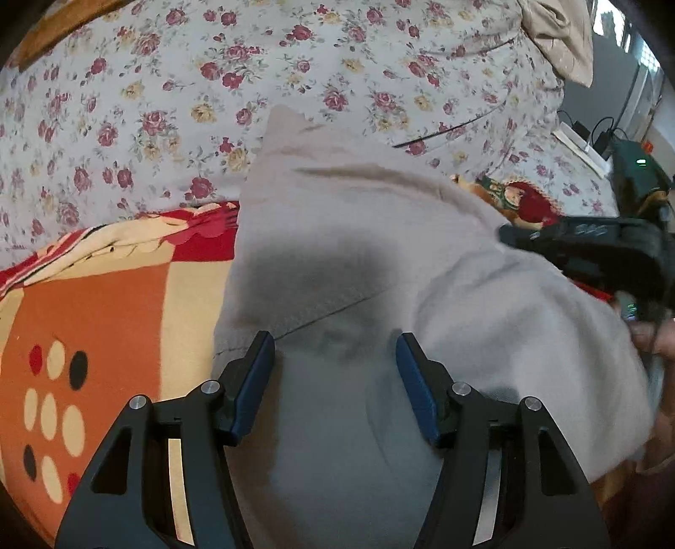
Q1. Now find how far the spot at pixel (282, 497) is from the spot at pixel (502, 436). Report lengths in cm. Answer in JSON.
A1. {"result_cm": 8.2}

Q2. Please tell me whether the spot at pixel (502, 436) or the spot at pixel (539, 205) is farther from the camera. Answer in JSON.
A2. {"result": "spot at pixel (539, 205)"}

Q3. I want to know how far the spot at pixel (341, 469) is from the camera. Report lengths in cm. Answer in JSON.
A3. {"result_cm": 8.2}

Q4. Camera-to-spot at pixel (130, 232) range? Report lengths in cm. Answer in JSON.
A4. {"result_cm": 21.6}

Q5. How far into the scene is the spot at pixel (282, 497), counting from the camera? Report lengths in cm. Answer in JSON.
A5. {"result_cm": 7.3}

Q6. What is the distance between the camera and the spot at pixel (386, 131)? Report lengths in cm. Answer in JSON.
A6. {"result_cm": 27.0}

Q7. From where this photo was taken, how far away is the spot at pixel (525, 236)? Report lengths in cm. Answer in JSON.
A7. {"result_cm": 16.1}

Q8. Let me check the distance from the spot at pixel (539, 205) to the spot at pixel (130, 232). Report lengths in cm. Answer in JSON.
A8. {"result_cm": 53.0}

